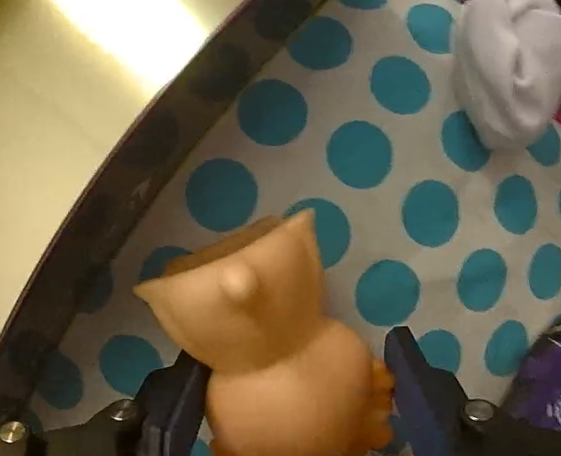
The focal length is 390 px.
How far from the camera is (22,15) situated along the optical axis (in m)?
0.121

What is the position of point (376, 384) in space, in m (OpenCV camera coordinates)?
(0.027, 0.045, 0.103)

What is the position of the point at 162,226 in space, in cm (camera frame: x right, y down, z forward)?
(-4.0, -0.1, 12.9)

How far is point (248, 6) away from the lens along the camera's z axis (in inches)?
3.08

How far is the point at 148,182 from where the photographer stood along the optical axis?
0.354 feet

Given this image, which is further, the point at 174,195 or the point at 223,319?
the point at 174,195

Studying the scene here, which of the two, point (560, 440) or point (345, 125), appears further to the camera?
point (345, 125)

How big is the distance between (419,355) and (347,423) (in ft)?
0.088

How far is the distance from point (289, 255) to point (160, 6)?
10.7 centimetres

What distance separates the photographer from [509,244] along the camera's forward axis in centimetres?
13.8

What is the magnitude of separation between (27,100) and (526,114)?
17.6 centimetres

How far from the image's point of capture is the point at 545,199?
140 mm

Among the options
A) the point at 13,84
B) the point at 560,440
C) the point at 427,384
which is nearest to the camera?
the point at 560,440

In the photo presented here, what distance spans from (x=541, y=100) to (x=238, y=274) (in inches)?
4.14

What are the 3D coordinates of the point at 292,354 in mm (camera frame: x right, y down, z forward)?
(3, 31, 94)

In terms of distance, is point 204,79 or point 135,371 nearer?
point 204,79

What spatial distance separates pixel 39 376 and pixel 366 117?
0.158 meters

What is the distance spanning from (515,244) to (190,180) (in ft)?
0.418

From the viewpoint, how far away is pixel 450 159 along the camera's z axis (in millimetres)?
136

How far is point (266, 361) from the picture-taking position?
0.302 ft

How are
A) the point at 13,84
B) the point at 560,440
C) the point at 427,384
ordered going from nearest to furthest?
the point at 560,440, the point at 427,384, the point at 13,84

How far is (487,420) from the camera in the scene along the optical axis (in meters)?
0.068

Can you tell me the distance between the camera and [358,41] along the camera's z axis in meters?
0.134
